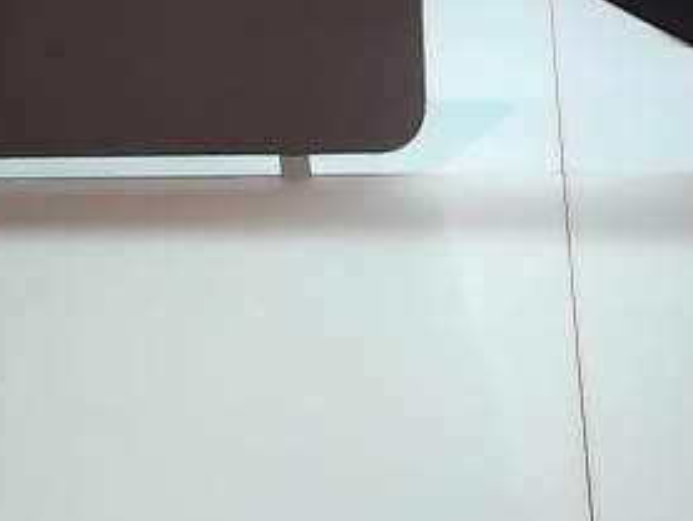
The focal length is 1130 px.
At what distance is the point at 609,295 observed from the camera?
0.662m

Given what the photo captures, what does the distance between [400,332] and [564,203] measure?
21.5 centimetres

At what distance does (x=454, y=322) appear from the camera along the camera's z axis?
64.4 centimetres

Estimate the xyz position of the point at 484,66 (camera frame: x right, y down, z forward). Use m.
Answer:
(0.138, -0.195, 1.134)

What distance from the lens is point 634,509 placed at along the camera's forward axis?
484mm

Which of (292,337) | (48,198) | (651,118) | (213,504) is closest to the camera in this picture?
(213,504)

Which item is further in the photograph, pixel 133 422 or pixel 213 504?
pixel 133 422

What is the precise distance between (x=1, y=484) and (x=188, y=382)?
11.4cm

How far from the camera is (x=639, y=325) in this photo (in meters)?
0.629

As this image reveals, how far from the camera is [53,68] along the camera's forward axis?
84.4cm

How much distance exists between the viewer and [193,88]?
33.00 inches

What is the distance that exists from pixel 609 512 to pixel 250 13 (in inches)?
18.28

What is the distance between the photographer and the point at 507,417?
55.3 centimetres

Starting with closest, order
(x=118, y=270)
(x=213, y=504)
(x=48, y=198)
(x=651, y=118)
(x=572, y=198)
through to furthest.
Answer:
(x=213, y=504) → (x=118, y=270) → (x=572, y=198) → (x=48, y=198) → (x=651, y=118)

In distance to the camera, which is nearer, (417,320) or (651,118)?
(417,320)

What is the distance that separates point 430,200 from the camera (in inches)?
31.99

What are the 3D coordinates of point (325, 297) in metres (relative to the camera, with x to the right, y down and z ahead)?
(-0.013, 0.022, 0.680)

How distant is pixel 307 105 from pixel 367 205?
90 millimetres

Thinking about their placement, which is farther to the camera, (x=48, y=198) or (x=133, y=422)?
(x=48, y=198)

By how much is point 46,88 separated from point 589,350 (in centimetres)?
46.9

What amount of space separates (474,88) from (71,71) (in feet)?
1.296

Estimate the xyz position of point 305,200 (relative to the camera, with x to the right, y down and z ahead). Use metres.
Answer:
(-0.030, -0.044, 0.827)

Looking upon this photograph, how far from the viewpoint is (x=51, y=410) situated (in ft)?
1.906
